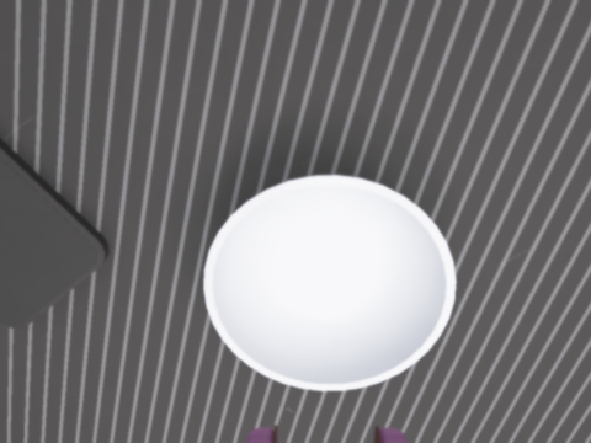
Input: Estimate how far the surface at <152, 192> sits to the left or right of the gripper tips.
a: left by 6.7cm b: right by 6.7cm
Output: a
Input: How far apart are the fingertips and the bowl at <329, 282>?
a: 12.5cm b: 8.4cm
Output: b
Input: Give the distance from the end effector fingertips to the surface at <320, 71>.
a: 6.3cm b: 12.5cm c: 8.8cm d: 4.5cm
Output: b
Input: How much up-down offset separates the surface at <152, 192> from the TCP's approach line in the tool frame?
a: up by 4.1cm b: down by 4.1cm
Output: a
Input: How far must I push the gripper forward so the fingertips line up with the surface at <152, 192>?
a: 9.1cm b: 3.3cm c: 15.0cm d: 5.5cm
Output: a
